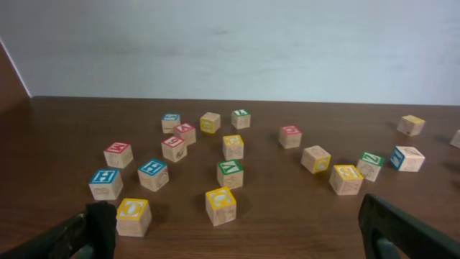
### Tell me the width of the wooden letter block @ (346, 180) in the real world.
4.3 centimeters

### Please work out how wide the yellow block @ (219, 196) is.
2.9 centimeters

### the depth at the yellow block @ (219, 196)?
29.2 centimeters

